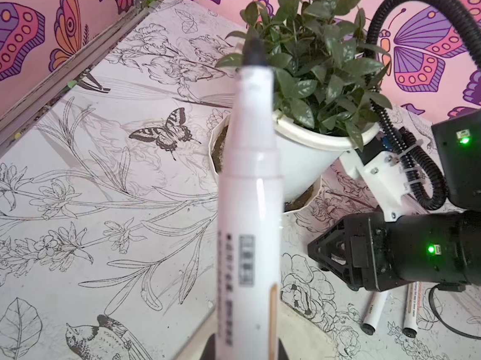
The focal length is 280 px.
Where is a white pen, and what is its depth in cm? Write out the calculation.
Position in the image: (251, 182)
Edge pixels: (218, 242), (280, 243)
Span in pixels = √((280 − 218)² + (243 − 242)²) = 62 px
Actual span ≈ 1.2 cm
Distance from the camera = focal length × actual span / span in pixels = 280 × 1.2 / 62 = 5.4 cm
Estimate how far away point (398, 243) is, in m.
0.25
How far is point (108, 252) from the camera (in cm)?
29.1
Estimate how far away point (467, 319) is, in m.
0.37
